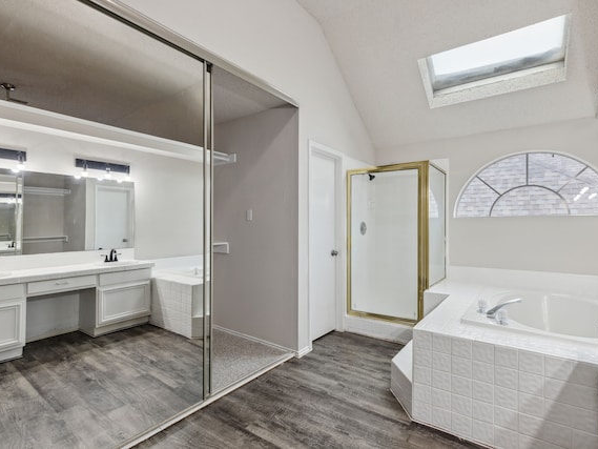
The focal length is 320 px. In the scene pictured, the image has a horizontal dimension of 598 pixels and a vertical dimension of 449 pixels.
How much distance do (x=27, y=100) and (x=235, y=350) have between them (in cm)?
234

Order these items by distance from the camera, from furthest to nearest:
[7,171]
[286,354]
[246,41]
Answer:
1. [286,354]
2. [246,41]
3. [7,171]

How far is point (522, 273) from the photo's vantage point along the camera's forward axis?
10.9ft

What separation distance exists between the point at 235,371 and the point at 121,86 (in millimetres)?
2124

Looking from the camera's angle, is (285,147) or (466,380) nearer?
(466,380)

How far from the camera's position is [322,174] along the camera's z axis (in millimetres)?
3402

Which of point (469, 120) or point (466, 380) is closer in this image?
point (466, 380)

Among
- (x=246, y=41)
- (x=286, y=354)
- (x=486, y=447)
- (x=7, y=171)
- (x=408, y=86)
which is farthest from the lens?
(x=408, y=86)

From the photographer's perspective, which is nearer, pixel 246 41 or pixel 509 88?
pixel 246 41

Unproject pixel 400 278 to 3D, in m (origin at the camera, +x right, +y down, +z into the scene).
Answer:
(1.11, 0.58, 3.45)

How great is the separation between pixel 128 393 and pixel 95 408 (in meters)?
0.17

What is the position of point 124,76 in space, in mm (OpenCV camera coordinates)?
(-979, -833, 1835)

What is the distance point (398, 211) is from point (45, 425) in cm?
318

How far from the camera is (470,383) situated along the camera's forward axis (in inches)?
70.5

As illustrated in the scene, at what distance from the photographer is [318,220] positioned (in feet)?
11.0

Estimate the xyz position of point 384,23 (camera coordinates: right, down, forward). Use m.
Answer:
(0.79, -1.85, 2.94)

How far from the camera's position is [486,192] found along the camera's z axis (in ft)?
11.6

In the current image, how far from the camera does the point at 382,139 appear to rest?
13.5 feet

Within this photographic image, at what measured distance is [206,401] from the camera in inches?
84.9

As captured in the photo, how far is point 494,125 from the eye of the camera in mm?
3396

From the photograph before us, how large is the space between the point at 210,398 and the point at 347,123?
2.96m

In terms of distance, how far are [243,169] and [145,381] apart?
6.55ft

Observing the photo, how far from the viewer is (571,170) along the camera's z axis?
3.13 meters
